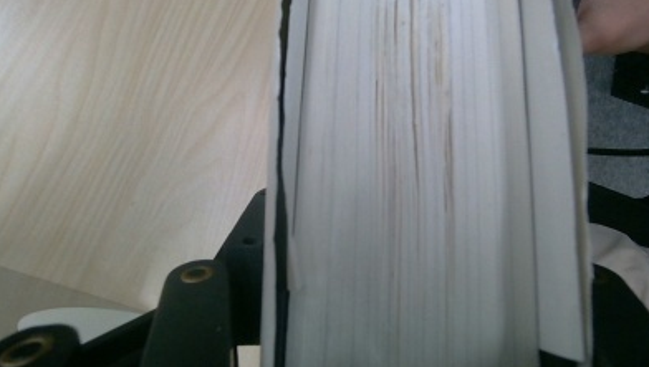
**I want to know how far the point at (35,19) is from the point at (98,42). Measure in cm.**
5.1cm.

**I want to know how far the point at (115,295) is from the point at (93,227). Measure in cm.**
4.9cm.

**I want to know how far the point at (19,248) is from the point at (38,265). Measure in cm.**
1.8cm.

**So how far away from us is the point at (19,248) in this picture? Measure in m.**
0.242m.

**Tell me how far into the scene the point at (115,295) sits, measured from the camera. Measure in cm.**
23.9cm.

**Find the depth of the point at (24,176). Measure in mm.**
254mm.

